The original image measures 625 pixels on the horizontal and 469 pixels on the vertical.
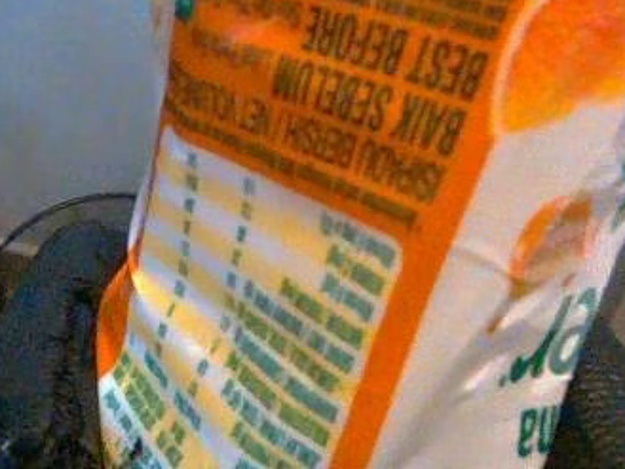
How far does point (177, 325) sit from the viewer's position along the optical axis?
0.06 meters

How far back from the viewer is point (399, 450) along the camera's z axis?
5.8cm

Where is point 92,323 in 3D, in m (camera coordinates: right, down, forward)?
(-0.020, 0.008, 0.069)

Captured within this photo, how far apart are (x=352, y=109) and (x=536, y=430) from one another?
28 mm

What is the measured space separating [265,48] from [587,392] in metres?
0.04

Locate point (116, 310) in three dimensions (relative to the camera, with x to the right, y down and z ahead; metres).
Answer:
(-0.017, 0.006, 0.065)

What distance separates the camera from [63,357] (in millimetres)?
64

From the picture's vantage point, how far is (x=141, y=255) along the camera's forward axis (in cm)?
6.3

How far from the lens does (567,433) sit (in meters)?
0.07

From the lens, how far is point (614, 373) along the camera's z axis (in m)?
0.07

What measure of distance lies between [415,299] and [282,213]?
0.037 feet

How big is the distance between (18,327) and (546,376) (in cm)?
4.4

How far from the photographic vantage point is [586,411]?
67 mm

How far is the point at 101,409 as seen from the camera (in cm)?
6.4

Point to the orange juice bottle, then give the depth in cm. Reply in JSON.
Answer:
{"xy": [371, 175], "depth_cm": 5.6}
